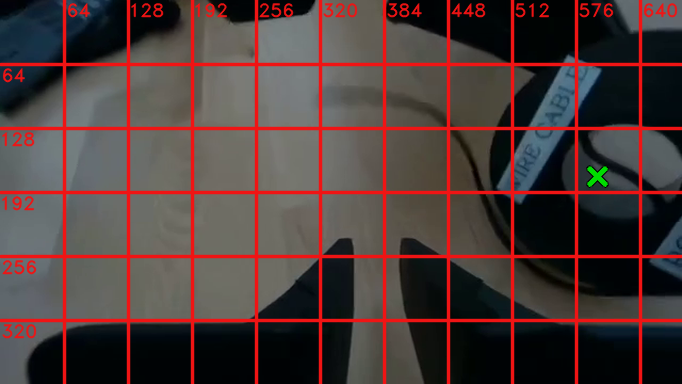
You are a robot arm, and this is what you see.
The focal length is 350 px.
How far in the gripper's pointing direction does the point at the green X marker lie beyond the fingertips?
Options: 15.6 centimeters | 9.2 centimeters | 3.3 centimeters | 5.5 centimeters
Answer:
3.3 centimeters
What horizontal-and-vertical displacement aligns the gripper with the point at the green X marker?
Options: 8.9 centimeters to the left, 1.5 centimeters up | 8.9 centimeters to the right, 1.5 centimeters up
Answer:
8.9 centimeters to the right, 1.5 centimeters up
